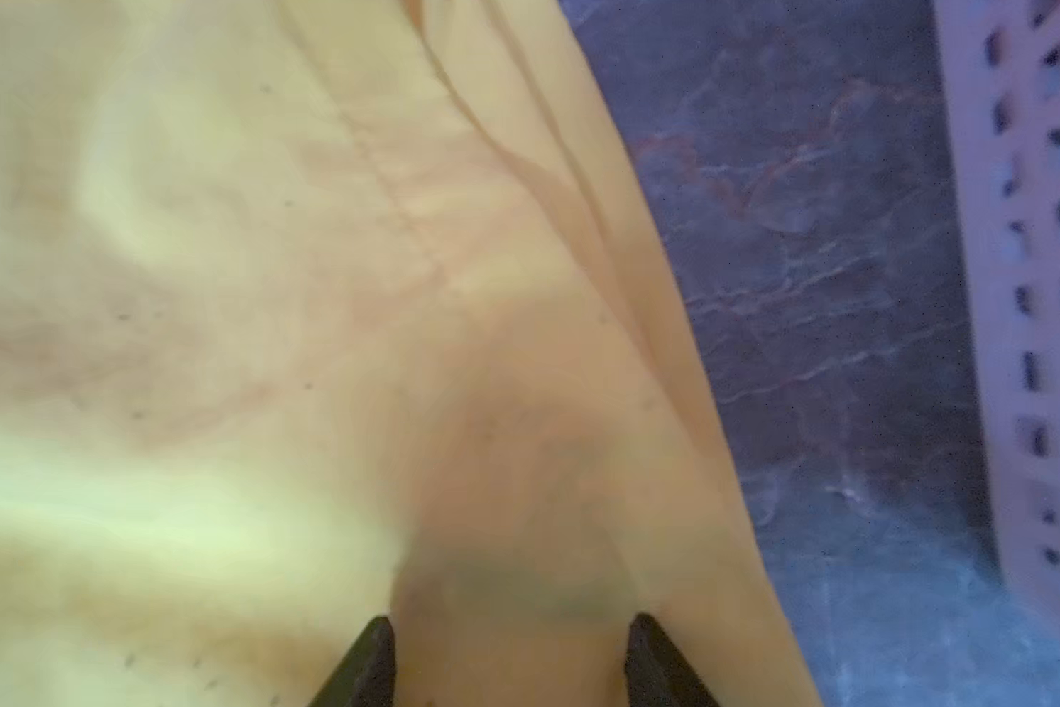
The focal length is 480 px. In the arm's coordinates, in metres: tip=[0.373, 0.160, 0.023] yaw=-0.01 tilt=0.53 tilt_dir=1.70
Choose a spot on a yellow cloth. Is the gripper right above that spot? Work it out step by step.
Yellow cloth: at (268, 370)
Going straight down, the gripper lands at: (499, 634)
Error right in the image ≈ -0.046 m
Error up in the image ≈ 0.051 m
Image right, in the arm's axes = (cos(yaw), sin(yaw)) = (cos(-0.01), sin(-0.01)) = (1.000, -0.010)
Image up, in the arm's axes = (-sin(yaw), cos(yaw)) = (0.010, 1.000)
Move = error right × image right + error up × image up = -0.046 × (1.000, -0.010) + 0.051 × (0.010, 1.000) = (-0.045, 0.051) m
Goal = tip + move = (0.373, 0.160) + (-0.045, 0.051) = (0.328, 0.211) m
Distance to move = √((-0.045)² + 0.051²) = 0.068 m
Lined up (within 0.02 m)? 0.068 ≥ 0.02, so no
